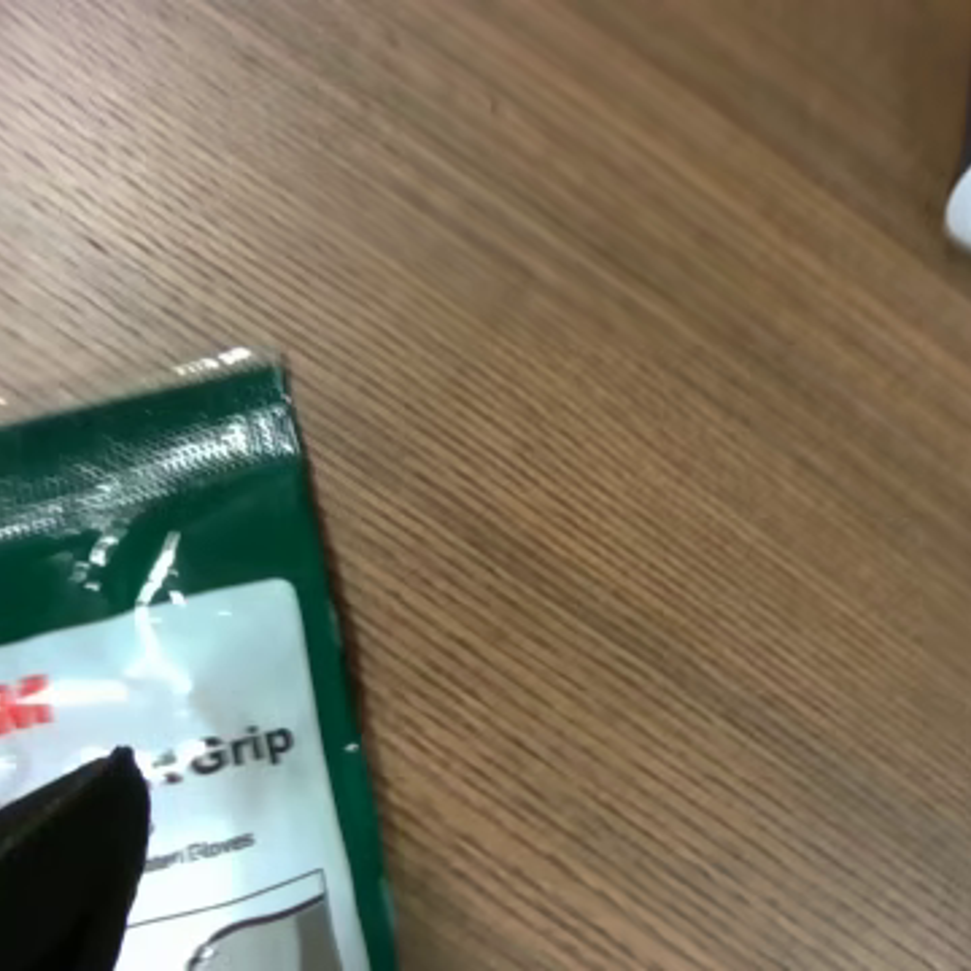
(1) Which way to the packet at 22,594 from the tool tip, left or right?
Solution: Left for the packet at 22,594.
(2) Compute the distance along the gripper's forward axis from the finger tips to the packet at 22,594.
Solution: Close to 4.8 cm.
